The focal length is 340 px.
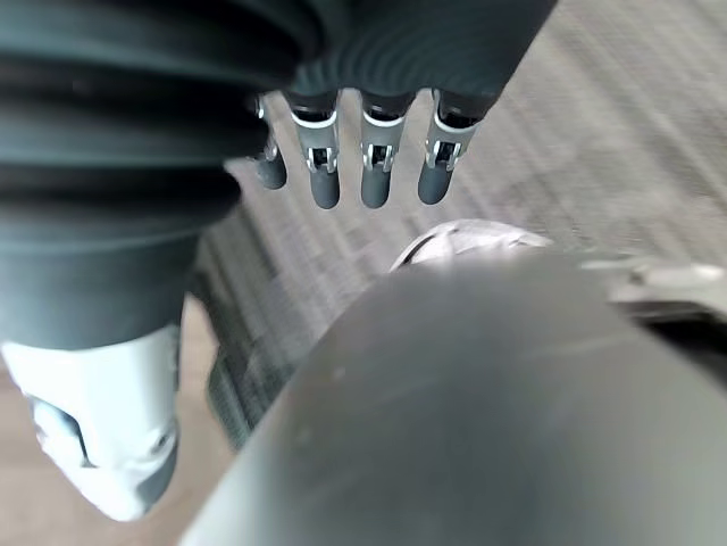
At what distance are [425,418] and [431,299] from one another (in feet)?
0.212

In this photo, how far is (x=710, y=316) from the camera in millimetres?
111

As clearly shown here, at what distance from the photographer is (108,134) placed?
1.76 inches

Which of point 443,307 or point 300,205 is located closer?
point 443,307

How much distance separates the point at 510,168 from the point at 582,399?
1.926ft

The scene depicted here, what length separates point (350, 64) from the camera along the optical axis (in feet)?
0.208

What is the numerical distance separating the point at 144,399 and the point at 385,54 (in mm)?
84

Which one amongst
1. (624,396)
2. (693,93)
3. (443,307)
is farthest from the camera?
(693,93)

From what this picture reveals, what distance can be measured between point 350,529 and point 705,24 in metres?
0.872

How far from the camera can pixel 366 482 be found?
6.3 cm

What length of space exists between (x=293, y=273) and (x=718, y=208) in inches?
27.10

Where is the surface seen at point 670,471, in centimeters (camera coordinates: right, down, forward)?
(6.2, 3.6, 6.6)

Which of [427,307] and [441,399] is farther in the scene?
[427,307]

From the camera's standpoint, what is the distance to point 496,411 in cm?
6.9

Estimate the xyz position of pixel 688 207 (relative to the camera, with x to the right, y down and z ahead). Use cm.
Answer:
(47.3, -11.2, 48.0)

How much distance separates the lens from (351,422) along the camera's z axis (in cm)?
7.8

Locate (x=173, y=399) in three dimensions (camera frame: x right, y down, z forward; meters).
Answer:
(-0.042, 0.026, 0.080)

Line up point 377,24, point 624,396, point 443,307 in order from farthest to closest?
point 443,307 → point 624,396 → point 377,24

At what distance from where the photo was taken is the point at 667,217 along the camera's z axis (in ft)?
1.595

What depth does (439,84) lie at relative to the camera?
0.240 feet

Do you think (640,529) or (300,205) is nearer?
(640,529)

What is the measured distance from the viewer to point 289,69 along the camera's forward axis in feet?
0.178

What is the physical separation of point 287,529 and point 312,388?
4.3cm
